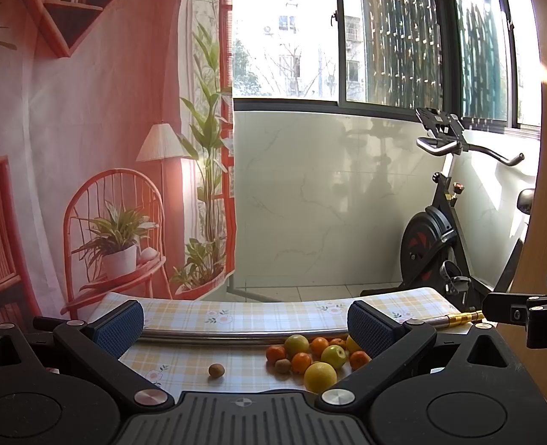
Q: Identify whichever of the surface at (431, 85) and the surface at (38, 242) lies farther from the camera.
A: surface at (431, 85)
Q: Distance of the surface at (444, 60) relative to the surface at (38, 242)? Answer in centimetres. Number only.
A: 226
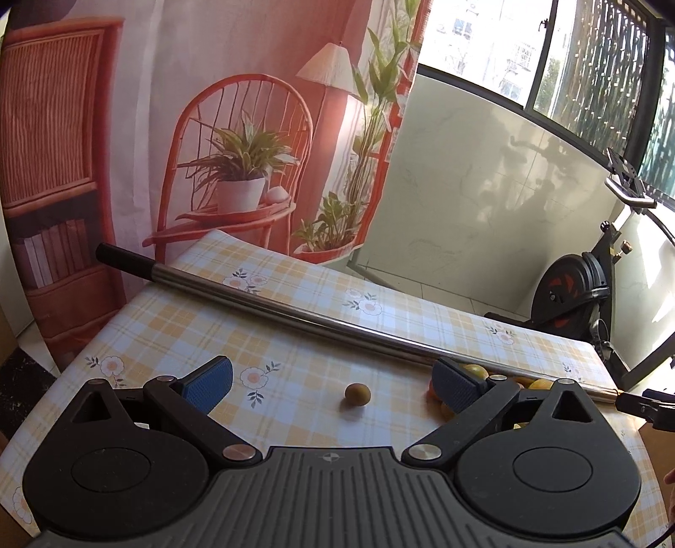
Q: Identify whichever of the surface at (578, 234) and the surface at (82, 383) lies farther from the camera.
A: surface at (578, 234)
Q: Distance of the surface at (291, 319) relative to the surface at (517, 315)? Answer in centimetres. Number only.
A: 161
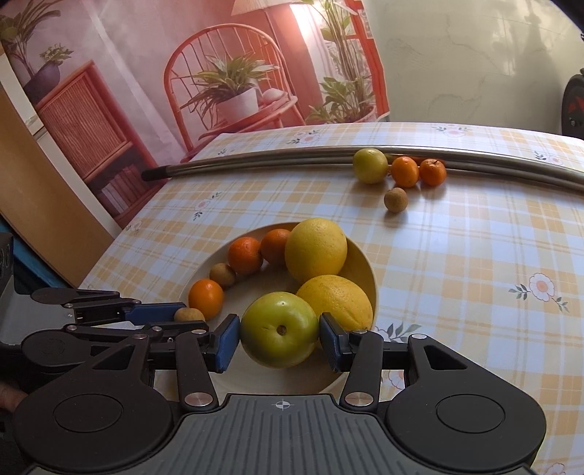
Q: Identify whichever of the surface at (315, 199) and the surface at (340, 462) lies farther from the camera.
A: surface at (315, 199)
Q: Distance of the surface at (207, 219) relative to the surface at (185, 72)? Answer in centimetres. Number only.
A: 55
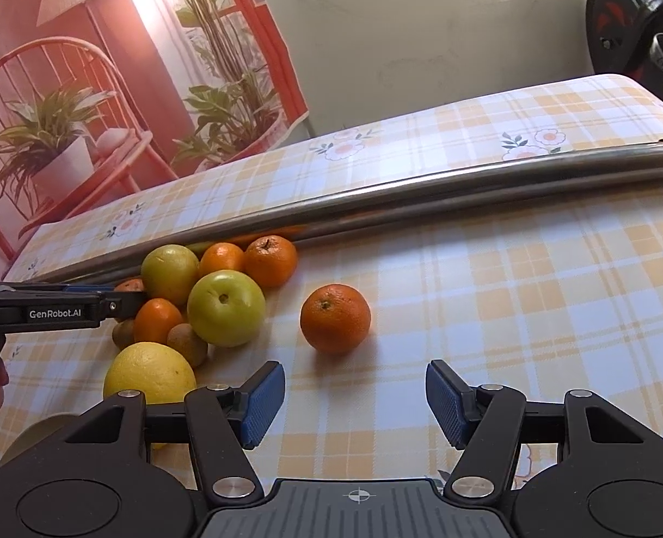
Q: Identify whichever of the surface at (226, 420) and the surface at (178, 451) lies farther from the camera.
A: surface at (178, 451)
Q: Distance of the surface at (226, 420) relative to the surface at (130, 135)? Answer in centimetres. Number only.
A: 90
